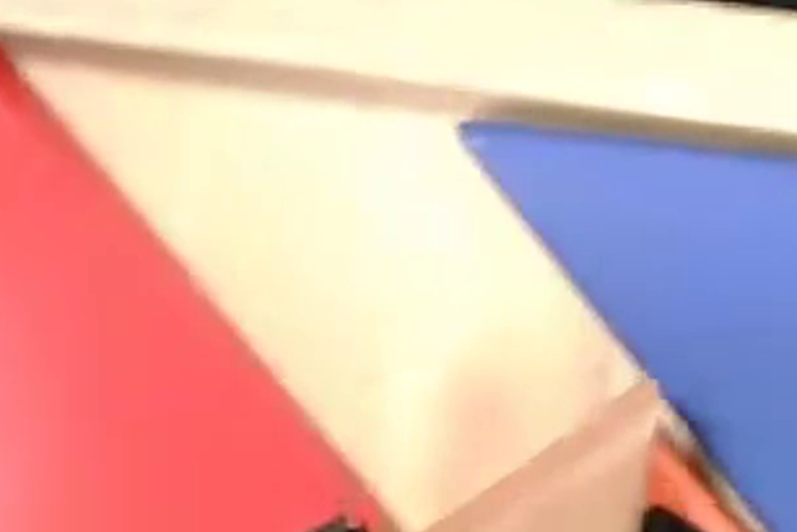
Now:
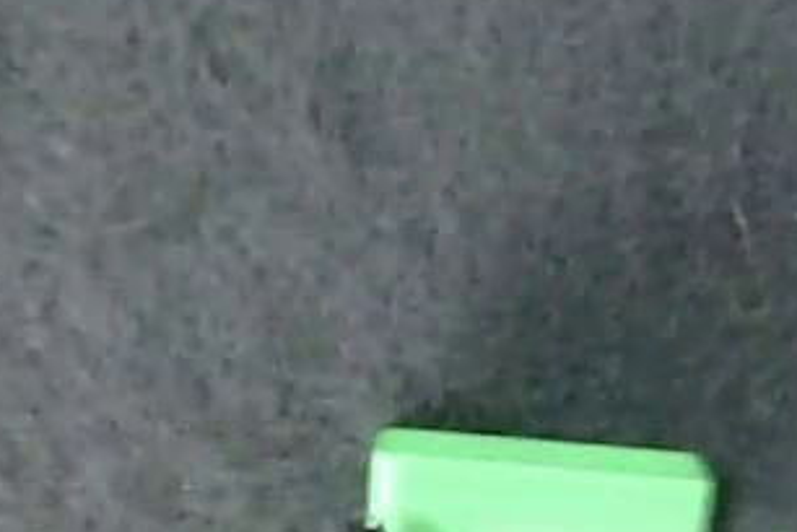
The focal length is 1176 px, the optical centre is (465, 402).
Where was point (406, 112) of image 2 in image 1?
out of view
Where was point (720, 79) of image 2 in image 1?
out of view
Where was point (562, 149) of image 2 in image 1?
out of view
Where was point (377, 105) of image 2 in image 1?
out of view
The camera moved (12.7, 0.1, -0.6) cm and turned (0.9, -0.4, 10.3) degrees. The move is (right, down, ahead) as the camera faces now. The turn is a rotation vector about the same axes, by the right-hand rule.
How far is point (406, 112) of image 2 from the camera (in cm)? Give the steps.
In image 1: out of view, so can't triangulate
Depth by eye ≈ 12.1 cm
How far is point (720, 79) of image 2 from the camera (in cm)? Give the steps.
In image 1: out of view, so can't triangulate
Depth by eye ≈ 11.8 cm
